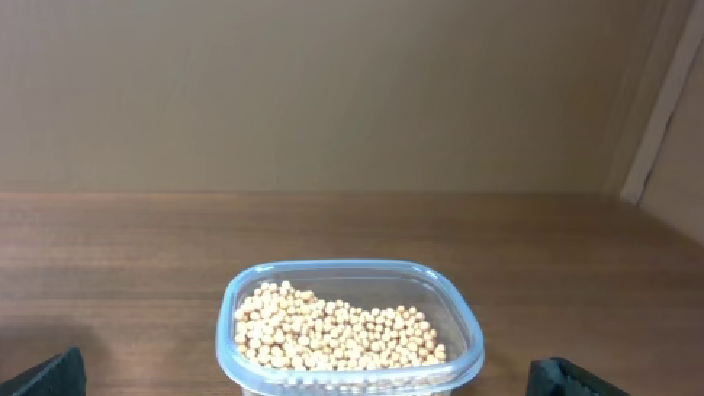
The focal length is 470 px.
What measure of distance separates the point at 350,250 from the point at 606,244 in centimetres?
30.9

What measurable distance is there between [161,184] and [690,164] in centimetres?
67.8

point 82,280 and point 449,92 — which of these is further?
point 449,92

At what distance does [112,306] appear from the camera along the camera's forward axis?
388mm

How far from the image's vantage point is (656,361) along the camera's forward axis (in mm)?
397

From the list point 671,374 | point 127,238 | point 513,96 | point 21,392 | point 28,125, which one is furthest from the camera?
point 513,96

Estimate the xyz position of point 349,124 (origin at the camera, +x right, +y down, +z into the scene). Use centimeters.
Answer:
(-0.5, -9.5, 61.2)

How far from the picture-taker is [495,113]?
643 mm

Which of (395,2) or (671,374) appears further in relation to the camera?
(395,2)

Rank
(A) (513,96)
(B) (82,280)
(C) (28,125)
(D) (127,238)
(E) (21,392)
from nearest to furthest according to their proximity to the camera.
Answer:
(E) (21,392)
(B) (82,280)
(D) (127,238)
(C) (28,125)
(A) (513,96)

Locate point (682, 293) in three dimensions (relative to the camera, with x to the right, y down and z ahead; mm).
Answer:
(331, 96, 495)

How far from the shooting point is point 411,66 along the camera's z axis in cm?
59.5

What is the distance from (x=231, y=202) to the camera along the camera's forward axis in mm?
593

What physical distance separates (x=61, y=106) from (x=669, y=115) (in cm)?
77.9

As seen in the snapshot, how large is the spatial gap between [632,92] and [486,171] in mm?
216

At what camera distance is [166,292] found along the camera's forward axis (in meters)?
0.41

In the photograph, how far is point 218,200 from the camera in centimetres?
59.4

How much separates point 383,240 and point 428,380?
286 millimetres

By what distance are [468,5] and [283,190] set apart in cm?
32.5

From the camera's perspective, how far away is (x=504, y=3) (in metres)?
0.58

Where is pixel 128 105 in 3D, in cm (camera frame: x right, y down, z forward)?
(-27.2, -11.3, 55.2)

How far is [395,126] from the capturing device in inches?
24.65

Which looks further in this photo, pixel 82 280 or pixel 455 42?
pixel 455 42
